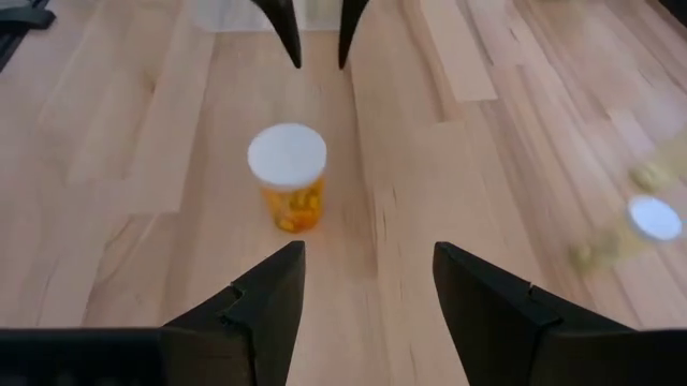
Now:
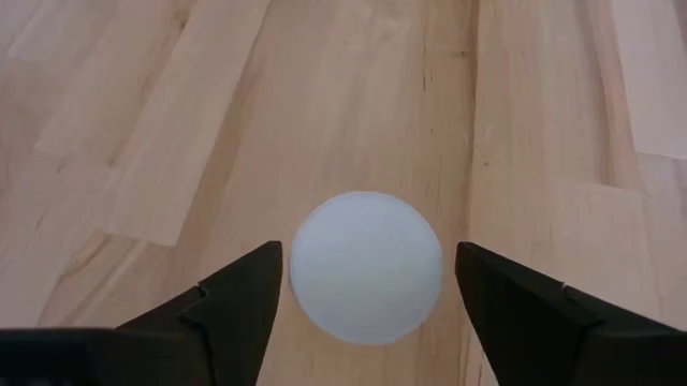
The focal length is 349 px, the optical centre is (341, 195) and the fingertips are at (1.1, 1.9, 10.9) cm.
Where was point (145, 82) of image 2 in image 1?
[135, 127]
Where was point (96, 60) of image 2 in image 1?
[98, 119]
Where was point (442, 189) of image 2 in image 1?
[342, 144]
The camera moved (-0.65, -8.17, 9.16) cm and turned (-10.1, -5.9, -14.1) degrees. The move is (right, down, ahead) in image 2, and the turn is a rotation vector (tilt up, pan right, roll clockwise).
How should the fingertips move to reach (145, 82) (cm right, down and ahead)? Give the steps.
Match in image 1: (135, 127)
Lens distortion: small
Without the rotation = (135, 127) rotated by (10.1, 5.9, 14.1) degrees = (200, 21)
Disparity in y = 21 − 82 = -61 px
Pixels from centre = 21 − 195 = -174 px
Depth = (focal length × move down − pixels from centre × move ahead) / disparity = (349 × (-8.17) − (-174) × 9.16) / (-61) = (-2851.33 − (-1593.84)) / (-61) = -1257.49 / (-61) = 20.6 cm
Right of the camera = (x − centre x) × depth / focal length = (145 − 341) × 20.6 / 349 = -11.6 cm
Down from the camera = (y − centre y) × depth / focal length = (82 − 195) × 20.6 / 349 = -6.7 cm
From the fingertips = (right, down, depth) − fingertips = (-11.6, -6.7, 20.6) − (1.1, 1.9, 10.9) = (-12.7, -8.6, 9.7) cm
Between the fingers? no
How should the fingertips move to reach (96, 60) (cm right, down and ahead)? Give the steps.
Match in image 1: (98, 119)
Lens distortion: small
Without the rotation = (98, 119) rotated by (10.1, 5.9, 14.1) degrees = (166, 4)
Disparity in x = 166 − 96 = 70 px
Pixels from centre = 166 − 341 = -175 px
Depth = (focal length × move right − pixels from centre × move ahead) / disparity = (349 × (-0.65) − (-175) × 9.16) / 70 = (-226.85 − (-1603)) / 70 = 1376.15 / 70 = 19.7 cm
Right of the camera ≈ -14.0 cm
Down from the camera ≈ -7.7 cm
From the fingertips = (right, down, depth) − fingertips = (-14.0, -7.7, 19.7) − (1.1, 1.9, 10.9) = (-15.1, -9.6, 8.8) cm
Between the fingers? no
